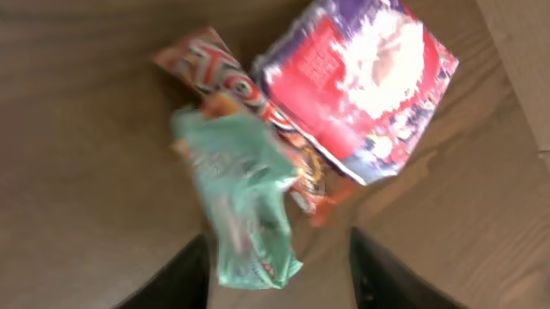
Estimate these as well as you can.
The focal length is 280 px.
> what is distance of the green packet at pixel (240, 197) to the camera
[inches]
6.9 in
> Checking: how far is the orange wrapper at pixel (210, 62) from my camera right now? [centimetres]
19.3 cm
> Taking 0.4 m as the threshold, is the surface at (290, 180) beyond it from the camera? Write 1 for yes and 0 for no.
0
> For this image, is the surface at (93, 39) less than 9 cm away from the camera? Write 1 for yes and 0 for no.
0
